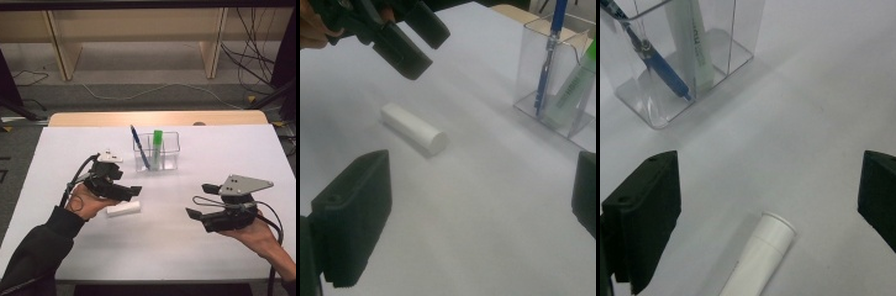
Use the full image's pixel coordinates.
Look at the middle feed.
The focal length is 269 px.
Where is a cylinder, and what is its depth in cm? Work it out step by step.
Pixel: (415, 129)
Edge pixels: (408, 136), (420, 118)
Size in the image = √((420 - 408)² + (136 - 118)²) = 22 px
Physical size ≈ 2.3 cm
Depth = focal length · physical size / size in the image = 269 · 2.3 / 22 = 28.1 cm
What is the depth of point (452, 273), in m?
0.204
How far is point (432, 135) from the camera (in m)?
0.273
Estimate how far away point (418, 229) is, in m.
0.228
